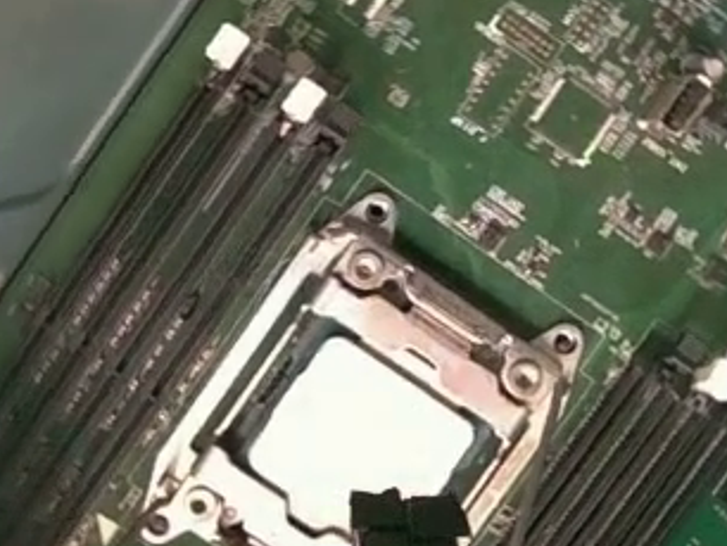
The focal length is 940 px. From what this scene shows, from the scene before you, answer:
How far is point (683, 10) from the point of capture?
22.3 centimetres

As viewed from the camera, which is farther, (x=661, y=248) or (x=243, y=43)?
(x=661, y=248)

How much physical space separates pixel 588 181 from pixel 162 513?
5.24 inches

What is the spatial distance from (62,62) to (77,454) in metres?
0.11

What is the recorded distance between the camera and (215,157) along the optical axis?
0.727 feet

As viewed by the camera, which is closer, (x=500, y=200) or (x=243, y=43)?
(x=243, y=43)

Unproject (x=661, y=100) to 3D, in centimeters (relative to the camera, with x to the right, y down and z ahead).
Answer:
(7.1, -4.1, 22.0)

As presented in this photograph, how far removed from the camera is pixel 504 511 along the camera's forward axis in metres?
0.24

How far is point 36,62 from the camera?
152 mm

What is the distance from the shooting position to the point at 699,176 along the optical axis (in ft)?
0.75

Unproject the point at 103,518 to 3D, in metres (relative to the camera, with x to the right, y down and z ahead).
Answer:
(-0.065, 0.061, 0.240)

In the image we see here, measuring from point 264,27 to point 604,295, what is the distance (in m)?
0.11

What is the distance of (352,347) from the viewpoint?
0.23 metres

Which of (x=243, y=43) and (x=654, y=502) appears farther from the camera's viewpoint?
(x=654, y=502)

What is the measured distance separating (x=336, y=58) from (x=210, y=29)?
1.22 inches

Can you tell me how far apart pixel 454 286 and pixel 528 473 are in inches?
1.97

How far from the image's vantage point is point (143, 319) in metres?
0.23

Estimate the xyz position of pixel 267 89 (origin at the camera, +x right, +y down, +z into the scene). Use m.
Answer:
(-0.022, -0.041, 0.207)

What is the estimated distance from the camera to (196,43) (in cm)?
22.0

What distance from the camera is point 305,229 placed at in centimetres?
23.0

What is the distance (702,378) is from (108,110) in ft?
0.50
